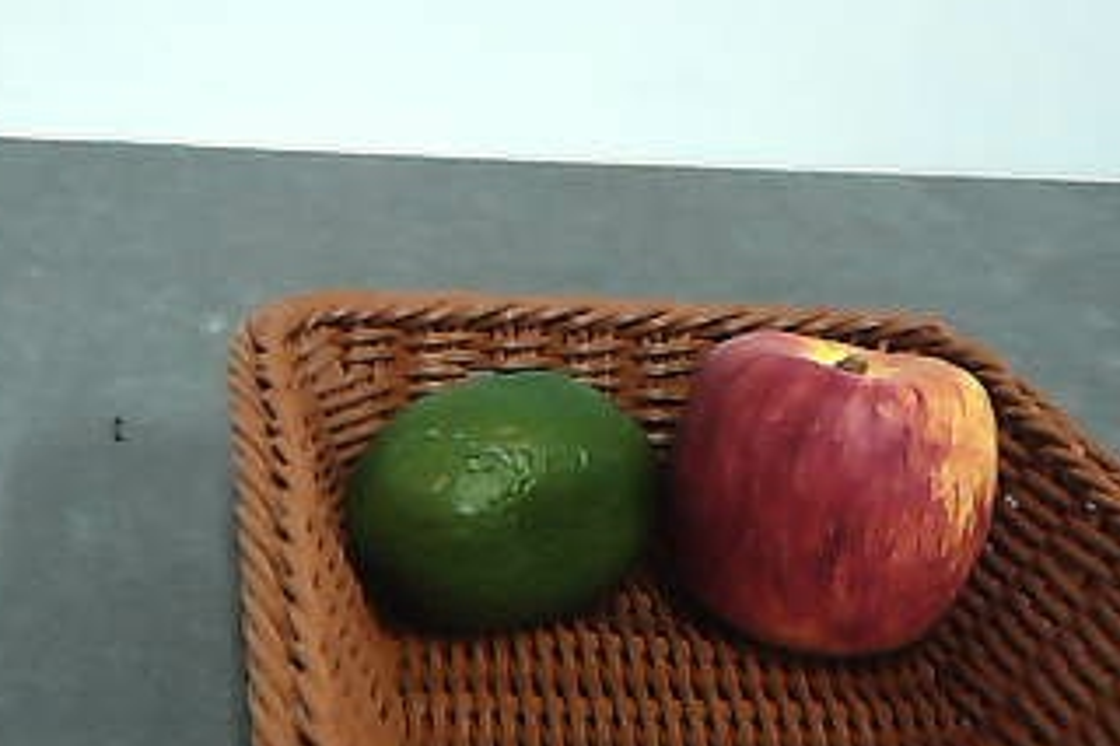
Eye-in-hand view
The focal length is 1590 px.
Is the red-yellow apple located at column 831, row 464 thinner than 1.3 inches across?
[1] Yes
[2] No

2

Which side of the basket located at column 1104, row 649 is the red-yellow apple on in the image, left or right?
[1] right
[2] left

2

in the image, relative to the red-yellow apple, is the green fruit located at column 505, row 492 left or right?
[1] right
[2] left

2

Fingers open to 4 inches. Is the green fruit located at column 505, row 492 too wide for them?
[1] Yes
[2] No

2

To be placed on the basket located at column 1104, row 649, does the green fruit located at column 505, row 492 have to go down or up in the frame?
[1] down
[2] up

1

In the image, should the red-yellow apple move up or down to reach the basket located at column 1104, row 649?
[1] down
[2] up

1

